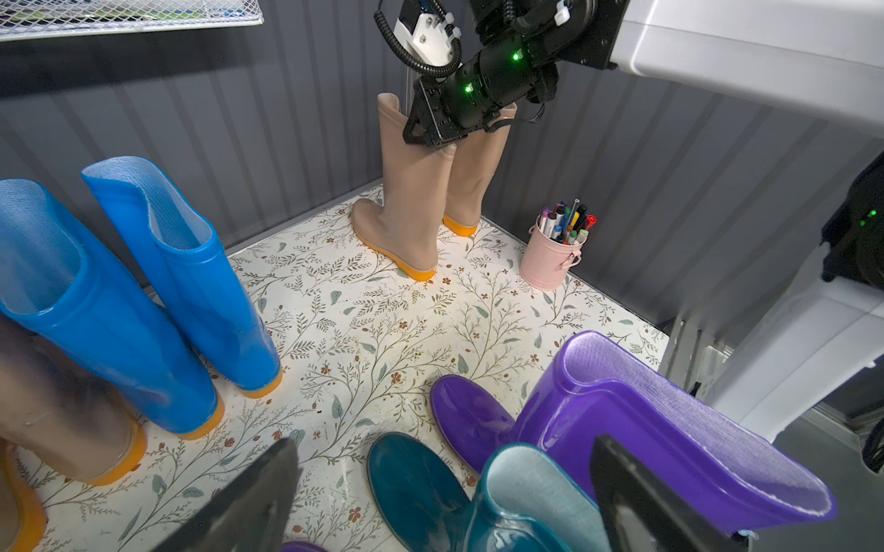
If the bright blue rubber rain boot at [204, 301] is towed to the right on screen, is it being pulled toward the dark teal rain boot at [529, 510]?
yes

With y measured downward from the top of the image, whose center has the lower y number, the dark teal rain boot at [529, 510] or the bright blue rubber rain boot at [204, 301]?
the bright blue rubber rain boot

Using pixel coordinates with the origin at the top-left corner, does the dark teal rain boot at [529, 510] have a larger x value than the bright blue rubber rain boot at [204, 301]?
yes

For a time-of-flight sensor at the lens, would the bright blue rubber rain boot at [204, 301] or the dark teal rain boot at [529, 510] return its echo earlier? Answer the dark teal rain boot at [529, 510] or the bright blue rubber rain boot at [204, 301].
the dark teal rain boot

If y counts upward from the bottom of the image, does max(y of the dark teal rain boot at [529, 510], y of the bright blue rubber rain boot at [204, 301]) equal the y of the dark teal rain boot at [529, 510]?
no

